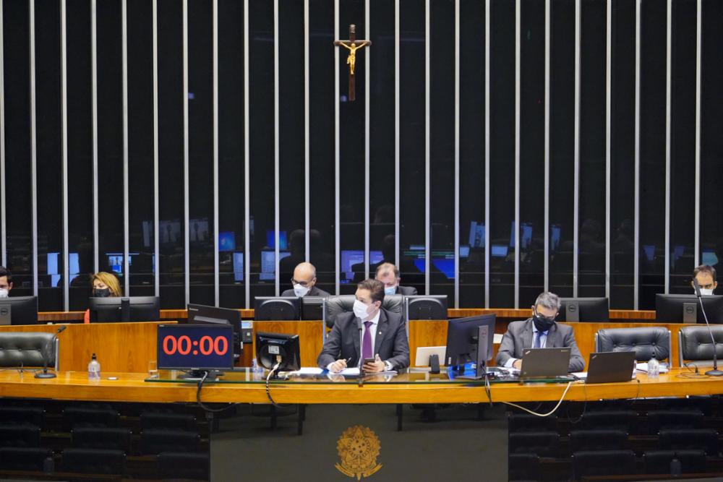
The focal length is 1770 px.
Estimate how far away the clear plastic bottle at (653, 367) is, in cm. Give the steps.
Edge pixels: (653, 358), (653, 377)
Real size ≈ 11.6 cm
Size in pixels = 377 - 358 = 19 px
Distance = focal length × real size / size in pixels = 1770 × 11.6 / 19 = 1080.6 cm
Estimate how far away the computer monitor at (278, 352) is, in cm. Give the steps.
Edge pixels: (255, 352), (300, 352)
Real size ≈ 24.8 cm
Size in pixels = 300 - 255 = 45 px
Distance = focal length × real size / size in pixels = 1770 × 24.8 / 45 = 975.5 cm
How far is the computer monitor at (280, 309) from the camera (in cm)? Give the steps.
Edge pixels: (254, 309), (300, 309)
Real size ≈ 37.7 cm
Size in pixels = 300 - 254 = 46 px
Distance = focal length × real size / size in pixels = 1770 × 37.7 / 46 = 1450.6 cm
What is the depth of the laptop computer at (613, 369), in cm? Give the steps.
Edge pixels: (587, 369), (634, 366)
Real size ≈ 26.0 cm
Size in pixels = √((634 - 587)² + (369 - 366)²) = 47 px
Distance = focal length × real size / size in pixels = 1770 × 26.0 / 47 = 979.1 cm
